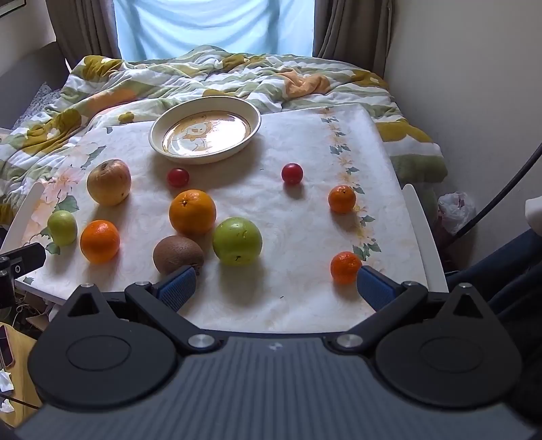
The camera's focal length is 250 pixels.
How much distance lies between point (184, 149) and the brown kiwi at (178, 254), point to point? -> approximately 21.7 centimeters
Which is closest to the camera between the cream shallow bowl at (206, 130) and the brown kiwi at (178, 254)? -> the brown kiwi
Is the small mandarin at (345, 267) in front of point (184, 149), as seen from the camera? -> yes
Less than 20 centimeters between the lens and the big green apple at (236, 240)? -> no
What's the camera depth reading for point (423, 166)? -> approximately 55.9 centimeters
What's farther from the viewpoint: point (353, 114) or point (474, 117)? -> point (474, 117)
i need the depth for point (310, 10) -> approximately 117.9 centimeters
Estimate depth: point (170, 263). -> approximately 23.4 centimeters
